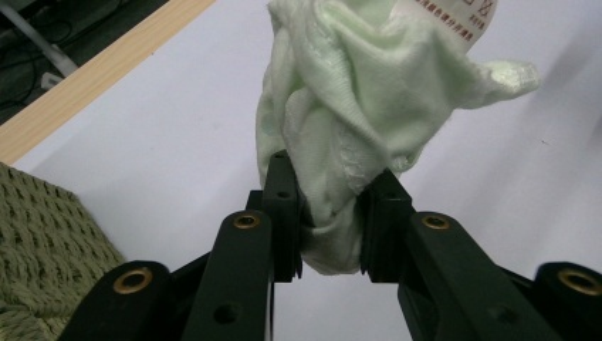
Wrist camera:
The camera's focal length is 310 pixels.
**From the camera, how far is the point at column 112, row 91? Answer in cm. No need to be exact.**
about 33 cm

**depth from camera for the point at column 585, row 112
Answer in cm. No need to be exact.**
about 25 cm

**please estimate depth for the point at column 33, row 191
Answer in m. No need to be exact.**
about 0.22 m

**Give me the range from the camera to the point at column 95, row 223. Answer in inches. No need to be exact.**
about 10 in

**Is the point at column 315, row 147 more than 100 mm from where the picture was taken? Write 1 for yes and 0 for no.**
0

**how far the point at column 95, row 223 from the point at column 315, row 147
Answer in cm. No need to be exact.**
about 25 cm

